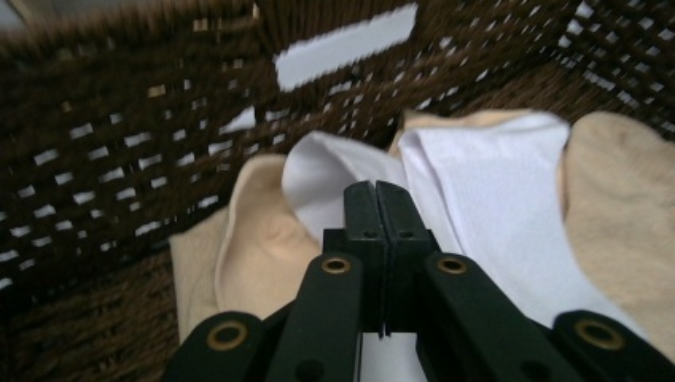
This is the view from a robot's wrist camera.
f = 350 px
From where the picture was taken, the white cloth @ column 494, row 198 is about 17.3cm away.
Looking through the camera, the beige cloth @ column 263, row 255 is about 15.3cm away.
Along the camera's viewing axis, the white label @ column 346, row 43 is 15.2cm out.
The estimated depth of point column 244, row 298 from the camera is 14.0cm.
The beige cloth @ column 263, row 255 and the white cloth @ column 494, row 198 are 11.6cm apart.
